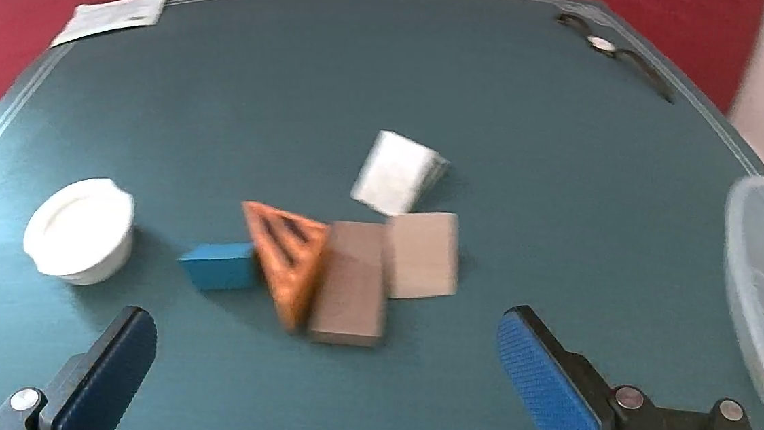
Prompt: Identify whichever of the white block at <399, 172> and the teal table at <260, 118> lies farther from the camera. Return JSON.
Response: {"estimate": "teal table"}

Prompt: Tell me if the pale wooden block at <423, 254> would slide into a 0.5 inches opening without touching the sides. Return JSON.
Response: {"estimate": false}

